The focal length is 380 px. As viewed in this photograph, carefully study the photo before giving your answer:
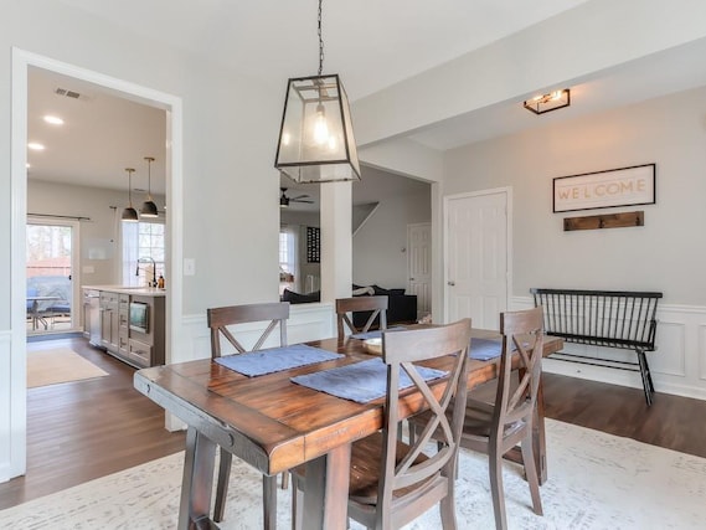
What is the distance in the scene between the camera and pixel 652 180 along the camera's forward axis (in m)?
3.54

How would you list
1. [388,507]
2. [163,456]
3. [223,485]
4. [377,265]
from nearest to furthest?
[388,507], [223,485], [163,456], [377,265]

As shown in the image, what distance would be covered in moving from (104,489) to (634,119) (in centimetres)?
506

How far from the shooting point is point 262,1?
2.29m

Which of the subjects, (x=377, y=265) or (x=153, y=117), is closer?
(x=153, y=117)

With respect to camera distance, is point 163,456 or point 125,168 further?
point 125,168

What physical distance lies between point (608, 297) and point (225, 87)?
4.03 metres

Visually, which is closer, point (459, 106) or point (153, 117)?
point (459, 106)

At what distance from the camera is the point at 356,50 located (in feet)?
9.20

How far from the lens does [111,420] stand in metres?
3.00

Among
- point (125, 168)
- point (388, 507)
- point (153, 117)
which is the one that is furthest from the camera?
point (125, 168)

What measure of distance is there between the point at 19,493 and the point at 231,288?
1.62 metres

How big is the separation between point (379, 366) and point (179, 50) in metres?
2.67

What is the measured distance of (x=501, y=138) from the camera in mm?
4574

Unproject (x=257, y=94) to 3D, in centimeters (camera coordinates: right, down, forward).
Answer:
(-79, -142, 323)

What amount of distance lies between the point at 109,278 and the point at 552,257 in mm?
7683

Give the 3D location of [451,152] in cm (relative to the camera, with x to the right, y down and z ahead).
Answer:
(132, -151, 509)

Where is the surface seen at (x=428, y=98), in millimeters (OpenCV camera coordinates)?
(614, -1338, 3061)

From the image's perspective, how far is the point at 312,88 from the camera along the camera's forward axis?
1.74 m

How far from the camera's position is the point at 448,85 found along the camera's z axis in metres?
2.92

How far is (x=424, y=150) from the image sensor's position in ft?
16.2

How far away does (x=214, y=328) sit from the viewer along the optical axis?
1914mm

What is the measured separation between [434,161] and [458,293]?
1.78m
